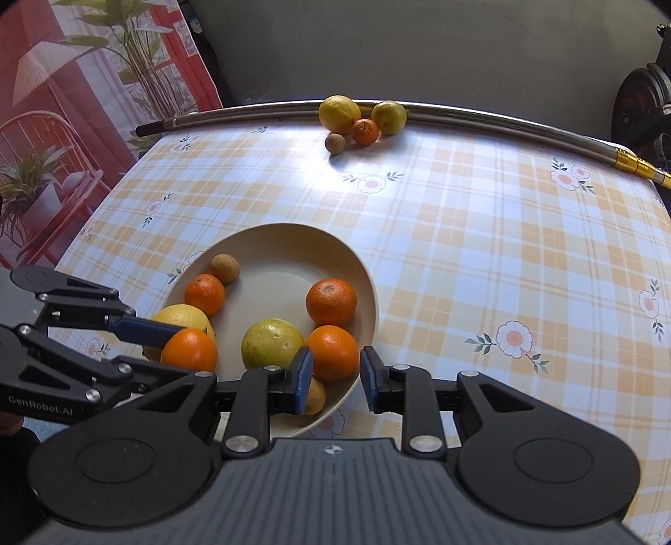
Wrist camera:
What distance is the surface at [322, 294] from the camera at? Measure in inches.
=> 8.9 inches
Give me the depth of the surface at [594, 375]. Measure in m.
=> 0.173 meters
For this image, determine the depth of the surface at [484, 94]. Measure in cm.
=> 108.9 centimeters
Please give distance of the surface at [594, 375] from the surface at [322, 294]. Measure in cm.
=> 22.8 centimeters
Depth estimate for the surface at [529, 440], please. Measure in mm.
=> 50 millimeters
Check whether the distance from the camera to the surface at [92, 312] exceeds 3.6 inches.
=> yes
